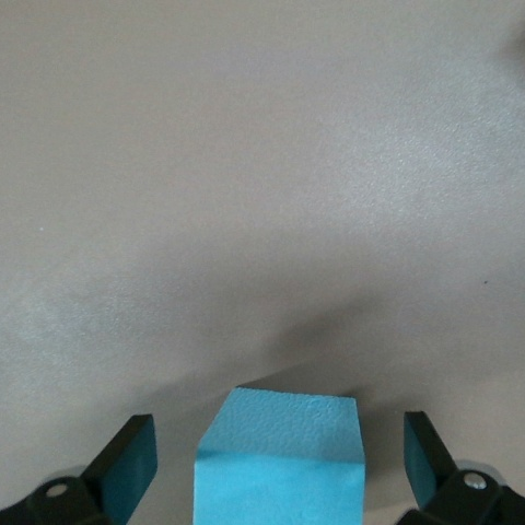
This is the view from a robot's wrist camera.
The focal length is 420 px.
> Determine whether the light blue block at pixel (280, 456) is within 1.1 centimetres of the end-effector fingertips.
No.
